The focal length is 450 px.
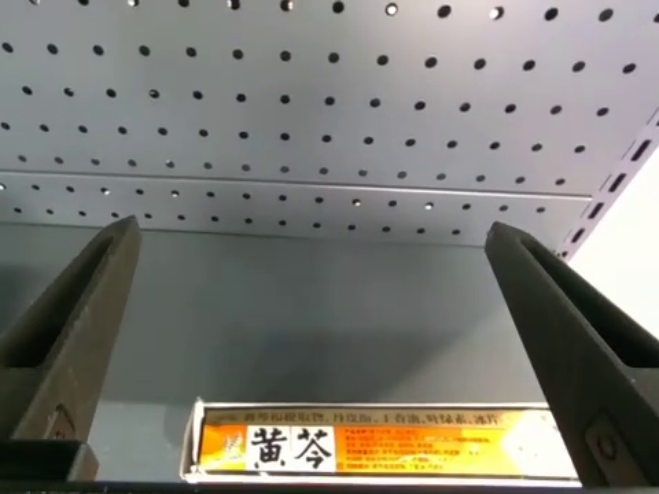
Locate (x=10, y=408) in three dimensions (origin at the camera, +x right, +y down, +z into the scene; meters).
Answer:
(-0.048, 0.024, 0.063)

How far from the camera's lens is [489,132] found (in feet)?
0.926

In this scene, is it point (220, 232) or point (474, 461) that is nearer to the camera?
point (474, 461)

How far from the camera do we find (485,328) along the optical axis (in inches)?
12.00

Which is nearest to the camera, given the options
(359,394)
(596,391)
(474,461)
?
(596,391)

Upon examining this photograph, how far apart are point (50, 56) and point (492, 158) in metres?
0.270

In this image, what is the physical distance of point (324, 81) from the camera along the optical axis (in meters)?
0.254

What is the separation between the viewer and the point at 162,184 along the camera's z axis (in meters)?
0.302

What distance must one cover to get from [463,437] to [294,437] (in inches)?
3.02

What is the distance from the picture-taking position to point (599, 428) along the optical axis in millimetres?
86

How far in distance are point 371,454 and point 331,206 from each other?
6.90 inches

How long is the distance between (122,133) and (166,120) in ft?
0.106

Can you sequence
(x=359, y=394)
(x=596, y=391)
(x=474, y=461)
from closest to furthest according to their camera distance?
(x=596, y=391)
(x=474, y=461)
(x=359, y=394)

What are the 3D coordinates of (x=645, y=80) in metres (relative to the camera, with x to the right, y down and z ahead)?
(0.168, -0.090, 0.258)

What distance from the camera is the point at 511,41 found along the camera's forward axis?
0.240 m

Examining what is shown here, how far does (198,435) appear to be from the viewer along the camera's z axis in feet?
0.614

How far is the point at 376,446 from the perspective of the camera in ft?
0.646

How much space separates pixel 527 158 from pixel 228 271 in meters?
0.210

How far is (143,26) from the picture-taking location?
227 mm

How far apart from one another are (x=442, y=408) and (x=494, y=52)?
7.18 inches

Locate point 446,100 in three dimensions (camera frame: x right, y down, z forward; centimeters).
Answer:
(6.6, -8.4, 26.5)
